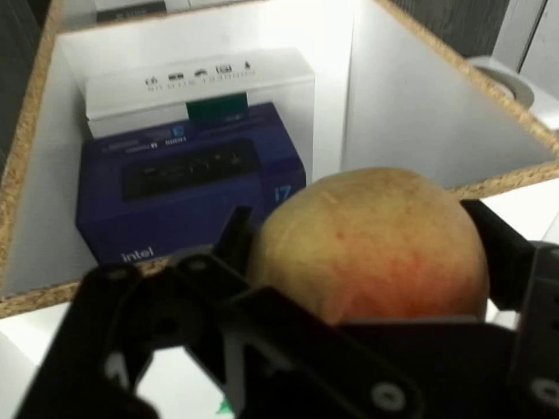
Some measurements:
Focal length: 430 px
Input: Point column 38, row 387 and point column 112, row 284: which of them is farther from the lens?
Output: point column 112, row 284
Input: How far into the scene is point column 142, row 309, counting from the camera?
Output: 10.4 cm
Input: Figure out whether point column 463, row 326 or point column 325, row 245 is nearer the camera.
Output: point column 463, row 326
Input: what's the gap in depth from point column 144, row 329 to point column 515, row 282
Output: 2.3 cm
